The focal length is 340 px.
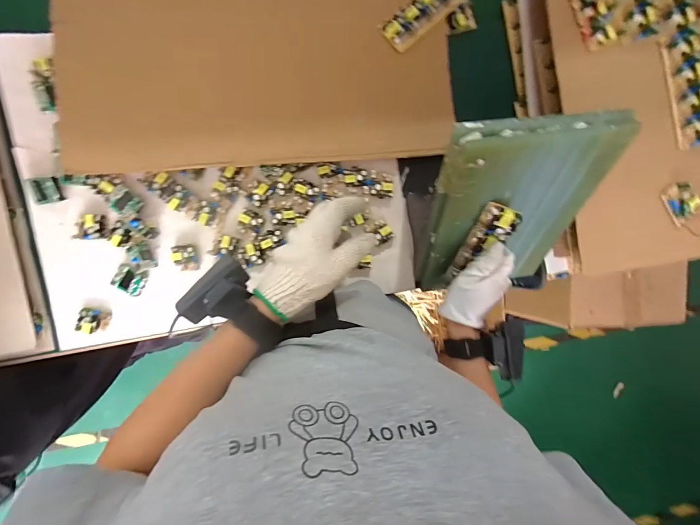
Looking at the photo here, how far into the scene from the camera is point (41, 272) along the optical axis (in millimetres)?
463

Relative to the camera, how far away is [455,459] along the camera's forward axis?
0.203 metres

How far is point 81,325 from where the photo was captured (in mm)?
452

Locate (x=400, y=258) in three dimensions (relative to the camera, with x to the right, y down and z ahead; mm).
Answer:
(76, -6, 506)

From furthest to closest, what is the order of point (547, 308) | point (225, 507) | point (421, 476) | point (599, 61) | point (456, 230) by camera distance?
1. point (547, 308)
2. point (599, 61)
3. point (456, 230)
4. point (421, 476)
5. point (225, 507)

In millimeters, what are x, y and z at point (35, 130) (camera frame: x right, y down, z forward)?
(-418, -176, 446)

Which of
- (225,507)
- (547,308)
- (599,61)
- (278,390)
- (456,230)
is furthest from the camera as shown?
(547,308)

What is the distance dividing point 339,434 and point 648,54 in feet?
1.981

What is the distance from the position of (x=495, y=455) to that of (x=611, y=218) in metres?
0.552

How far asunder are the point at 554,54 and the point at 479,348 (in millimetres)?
399

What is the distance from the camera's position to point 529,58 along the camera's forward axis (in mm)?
492

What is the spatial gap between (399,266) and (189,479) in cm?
38.1

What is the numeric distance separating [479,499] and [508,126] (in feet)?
0.974

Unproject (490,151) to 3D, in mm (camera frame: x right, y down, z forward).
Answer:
(131, -103, 312)

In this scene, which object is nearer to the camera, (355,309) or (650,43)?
(355,309)

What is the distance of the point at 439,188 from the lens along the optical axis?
36.0 cm

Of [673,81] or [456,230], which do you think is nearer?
[456,230]

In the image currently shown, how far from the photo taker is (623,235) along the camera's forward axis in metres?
0.571

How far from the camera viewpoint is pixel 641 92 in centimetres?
45.6

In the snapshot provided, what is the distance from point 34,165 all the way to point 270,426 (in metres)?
0.499

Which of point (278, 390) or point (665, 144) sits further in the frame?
point (665, 144)

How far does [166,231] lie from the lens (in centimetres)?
47.6

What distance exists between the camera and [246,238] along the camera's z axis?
481mm
